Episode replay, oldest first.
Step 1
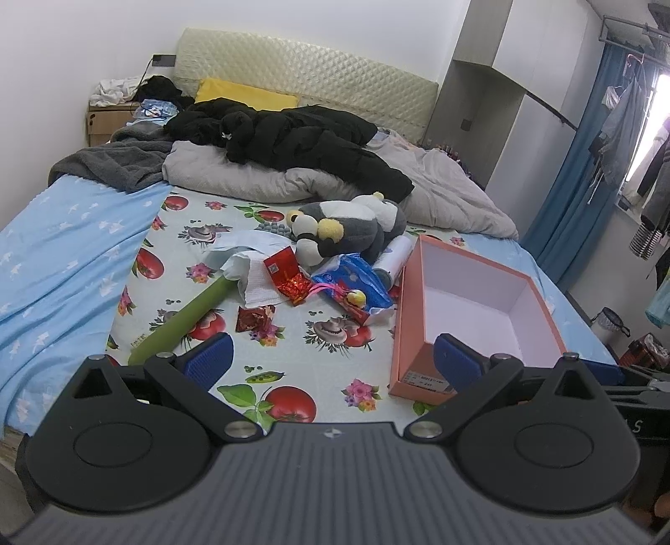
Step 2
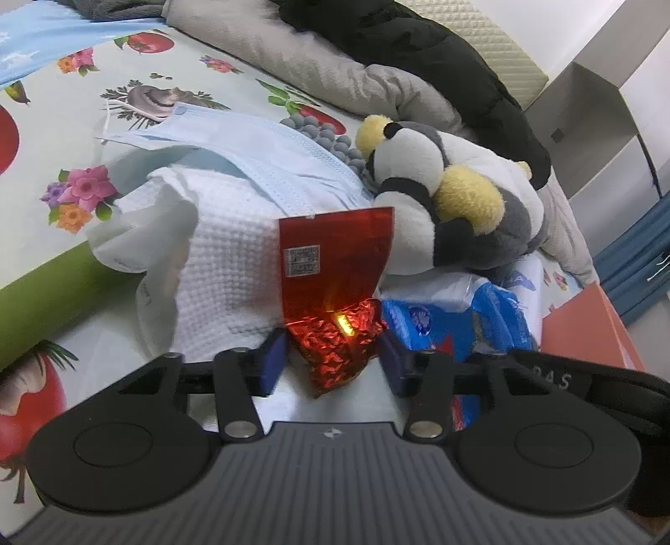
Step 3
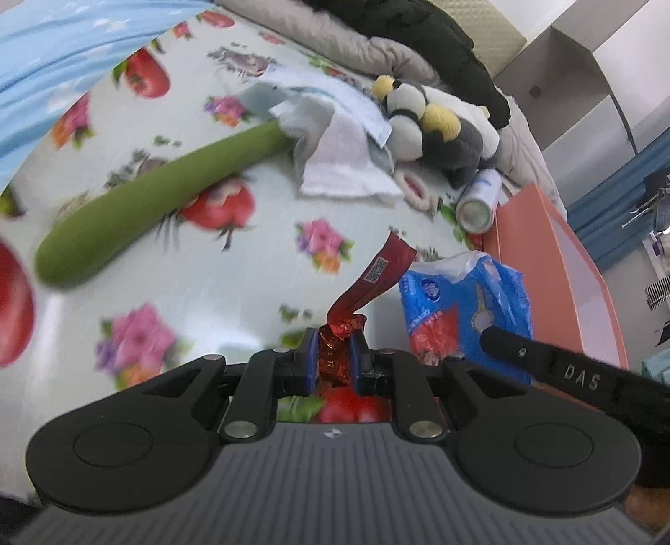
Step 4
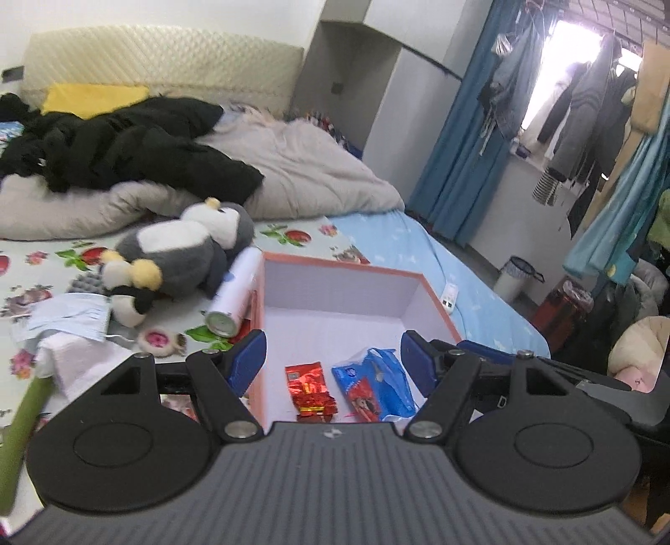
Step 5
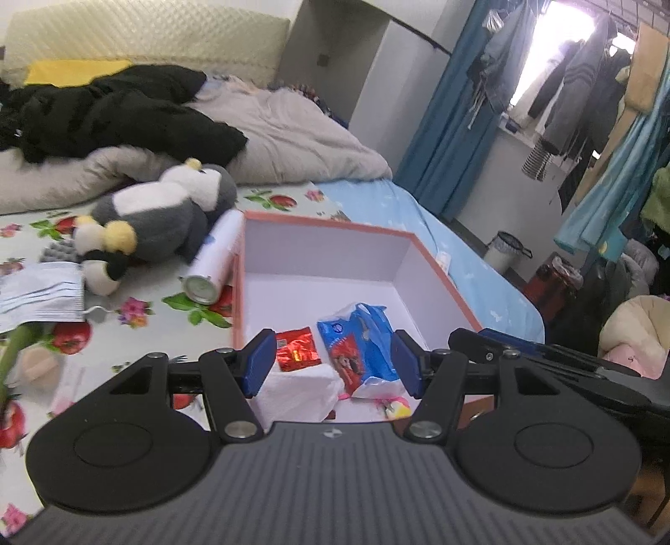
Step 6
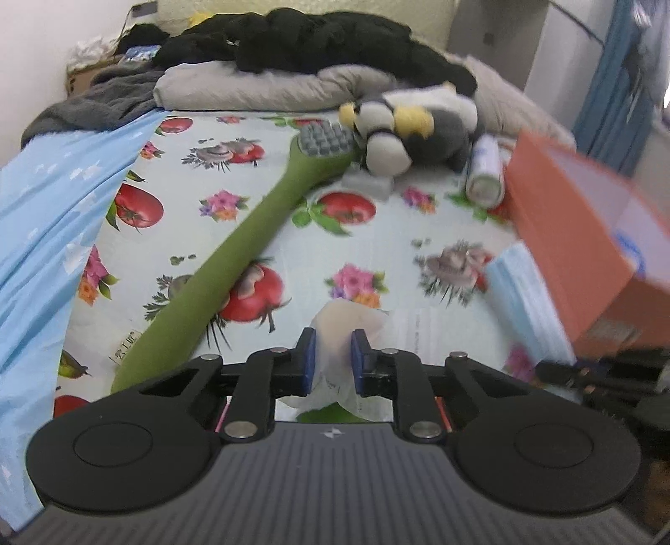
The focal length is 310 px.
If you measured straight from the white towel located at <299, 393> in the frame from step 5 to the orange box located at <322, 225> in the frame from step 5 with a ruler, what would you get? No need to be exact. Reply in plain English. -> I'd say 282 mm.
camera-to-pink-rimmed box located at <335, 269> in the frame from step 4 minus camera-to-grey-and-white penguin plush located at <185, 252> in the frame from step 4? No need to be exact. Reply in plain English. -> It's 81 mm farther away.
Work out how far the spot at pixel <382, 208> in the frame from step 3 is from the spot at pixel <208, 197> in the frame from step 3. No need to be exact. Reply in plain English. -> Somewhere around 192 mm.
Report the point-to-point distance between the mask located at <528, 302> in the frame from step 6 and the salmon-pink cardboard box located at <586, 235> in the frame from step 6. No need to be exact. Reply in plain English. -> Straight line: 103 mm.
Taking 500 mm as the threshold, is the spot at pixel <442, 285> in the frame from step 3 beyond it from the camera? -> nope
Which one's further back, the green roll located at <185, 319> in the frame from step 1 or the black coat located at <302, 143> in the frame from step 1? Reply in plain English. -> The black coat lies farther out.
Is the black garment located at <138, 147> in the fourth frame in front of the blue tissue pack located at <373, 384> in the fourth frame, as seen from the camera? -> nope
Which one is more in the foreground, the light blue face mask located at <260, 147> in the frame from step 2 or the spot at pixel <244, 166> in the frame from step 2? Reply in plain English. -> The spot at pixel <244, 166> in the frame from step 2, I think.
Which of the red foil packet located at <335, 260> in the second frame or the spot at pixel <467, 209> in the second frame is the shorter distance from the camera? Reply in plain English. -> That's the red foil packet located at <335, 260> in the second frame.
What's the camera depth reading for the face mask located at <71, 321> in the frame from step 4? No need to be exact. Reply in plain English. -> About 316 mm.
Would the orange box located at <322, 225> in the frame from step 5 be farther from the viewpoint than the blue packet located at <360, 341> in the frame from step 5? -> yep
